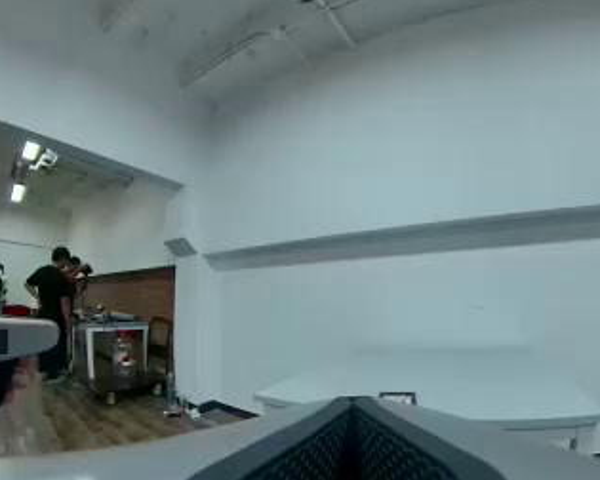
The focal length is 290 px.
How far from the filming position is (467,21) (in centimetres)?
147.0

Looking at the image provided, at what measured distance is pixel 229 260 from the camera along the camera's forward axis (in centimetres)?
255.9

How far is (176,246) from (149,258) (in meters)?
0.91

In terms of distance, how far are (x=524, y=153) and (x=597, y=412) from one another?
51.50 inches

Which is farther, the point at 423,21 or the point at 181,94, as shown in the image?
the point at 181,94

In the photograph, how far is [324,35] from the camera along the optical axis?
192.8 centimetres

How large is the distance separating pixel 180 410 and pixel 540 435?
272.1 cm

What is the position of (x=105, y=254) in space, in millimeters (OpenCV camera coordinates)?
(-3064, 182, 4265)

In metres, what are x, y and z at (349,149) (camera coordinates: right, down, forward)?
(0.314, -0.604, 1.851)

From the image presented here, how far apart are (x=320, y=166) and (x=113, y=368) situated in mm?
3113

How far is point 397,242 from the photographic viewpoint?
1.67 meters

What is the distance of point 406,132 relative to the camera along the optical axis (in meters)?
1.62

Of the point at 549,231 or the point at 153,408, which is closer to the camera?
the point at 549,231

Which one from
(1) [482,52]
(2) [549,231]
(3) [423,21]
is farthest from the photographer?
(3) [423,21]

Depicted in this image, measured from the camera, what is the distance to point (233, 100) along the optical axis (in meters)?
2.74

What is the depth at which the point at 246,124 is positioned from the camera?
2533 millimetres

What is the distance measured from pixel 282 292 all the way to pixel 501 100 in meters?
1.93

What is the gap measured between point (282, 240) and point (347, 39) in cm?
155.9

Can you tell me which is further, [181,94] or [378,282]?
[181,94]

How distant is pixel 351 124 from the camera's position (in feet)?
6.14

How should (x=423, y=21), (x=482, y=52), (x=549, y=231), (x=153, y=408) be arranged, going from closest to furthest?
(x=549, y=231) < (x=482, y=52) < (x=423, y=21) < (x=153, y=408)

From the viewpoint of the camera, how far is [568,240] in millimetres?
1075

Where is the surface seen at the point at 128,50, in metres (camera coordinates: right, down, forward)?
(-1.518, -1.607, 2.147)
